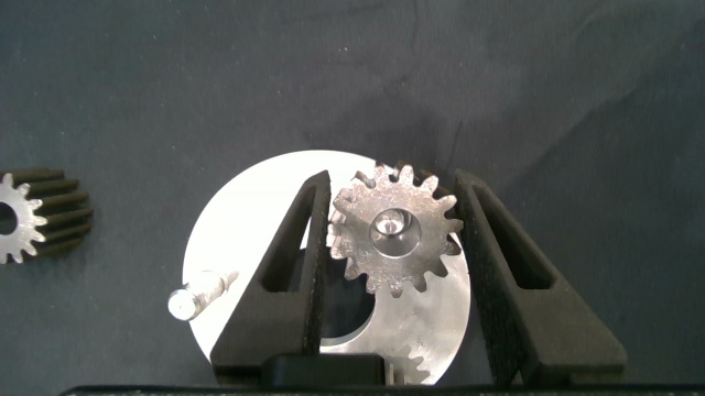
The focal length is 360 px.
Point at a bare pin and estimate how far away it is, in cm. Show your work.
Position in the image: (204, 296)
Edge pixels: (172, 315), (225, 270)
Span in the image = √((225 − 172)² + (315 − 270)²) = 70 px
Actual span ≈ 3.0 cm
Depth = focal length × actual span / span in the image = 360 × 3.0 / 70 = 15.4 cm
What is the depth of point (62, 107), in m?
0.17
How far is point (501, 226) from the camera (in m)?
0.10
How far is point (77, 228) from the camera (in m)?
0.17
